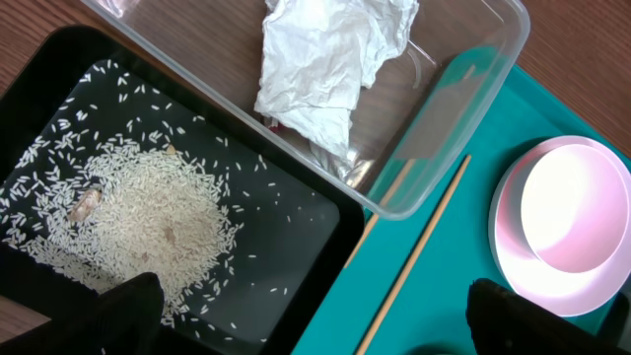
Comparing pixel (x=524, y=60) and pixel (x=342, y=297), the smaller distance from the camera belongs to pixel (x=342, y=297).
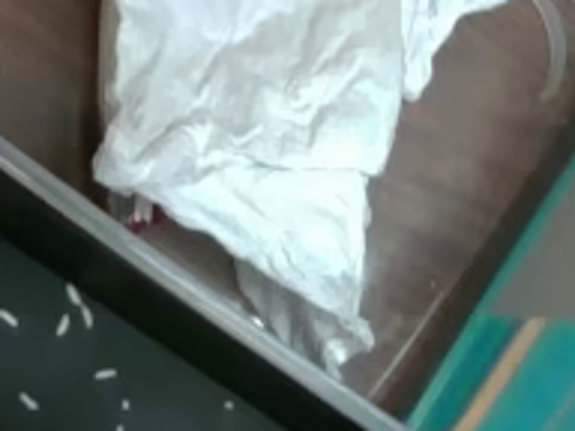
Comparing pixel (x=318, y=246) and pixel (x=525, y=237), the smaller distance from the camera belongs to pixel (x=318, y=246).
